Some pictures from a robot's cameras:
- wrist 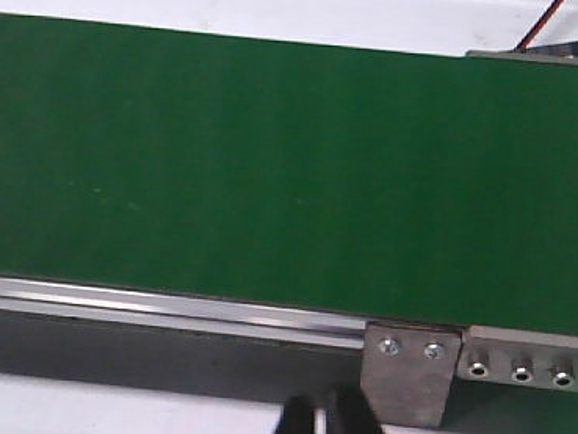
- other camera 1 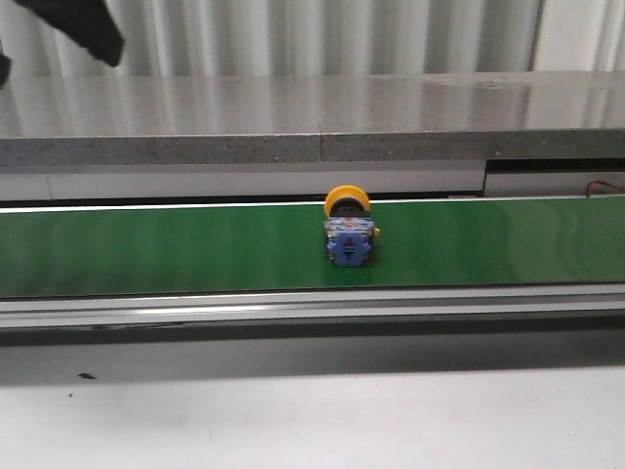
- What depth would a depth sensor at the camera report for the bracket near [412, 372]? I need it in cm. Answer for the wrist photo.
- ~27.9 cm
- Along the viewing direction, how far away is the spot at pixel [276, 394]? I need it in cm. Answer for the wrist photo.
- ~32.3 cm
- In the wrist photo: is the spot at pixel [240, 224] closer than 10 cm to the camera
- no
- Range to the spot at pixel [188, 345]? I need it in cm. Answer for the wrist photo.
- ~33.9 cm
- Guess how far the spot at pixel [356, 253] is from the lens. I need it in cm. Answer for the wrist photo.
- ~28.2 cm
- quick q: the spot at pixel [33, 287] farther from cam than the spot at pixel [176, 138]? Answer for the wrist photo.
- no
